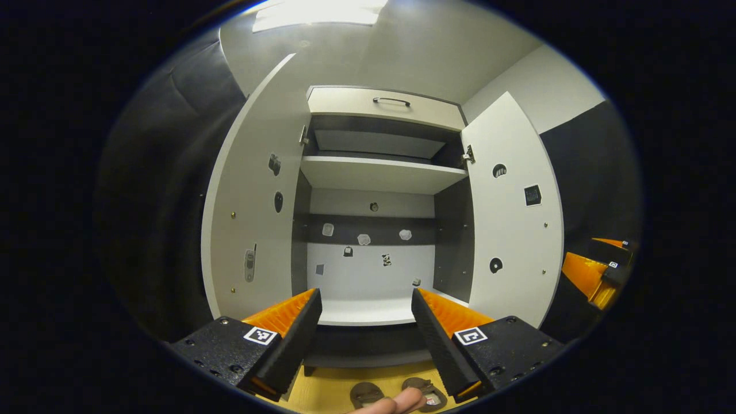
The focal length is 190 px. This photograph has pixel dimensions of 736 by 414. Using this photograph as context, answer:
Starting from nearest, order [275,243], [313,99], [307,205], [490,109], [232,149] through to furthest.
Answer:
1. [232,149]
2. [275,243]
3. [490,109]
4. [313,99]
5. [307,205]

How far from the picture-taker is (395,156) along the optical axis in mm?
712

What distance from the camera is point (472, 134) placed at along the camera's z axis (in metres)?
0.417

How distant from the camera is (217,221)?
0.133 m

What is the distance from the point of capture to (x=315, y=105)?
456 mm

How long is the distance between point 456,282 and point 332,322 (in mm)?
388

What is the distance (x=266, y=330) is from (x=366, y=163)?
44.6cm

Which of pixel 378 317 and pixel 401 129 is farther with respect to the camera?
pixel 401 129

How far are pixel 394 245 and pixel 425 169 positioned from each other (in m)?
0.336

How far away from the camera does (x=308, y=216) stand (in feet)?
2.099

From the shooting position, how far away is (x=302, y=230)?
1.832 feet

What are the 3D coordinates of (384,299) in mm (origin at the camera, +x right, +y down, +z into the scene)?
(55, 336, 548)

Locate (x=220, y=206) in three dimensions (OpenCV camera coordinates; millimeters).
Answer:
(-145, -5, 139)

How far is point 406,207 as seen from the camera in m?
0.688

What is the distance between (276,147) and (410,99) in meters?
0.486

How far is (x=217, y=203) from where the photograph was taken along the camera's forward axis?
13.4 centimetres

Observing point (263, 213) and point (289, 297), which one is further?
point (289, 297)
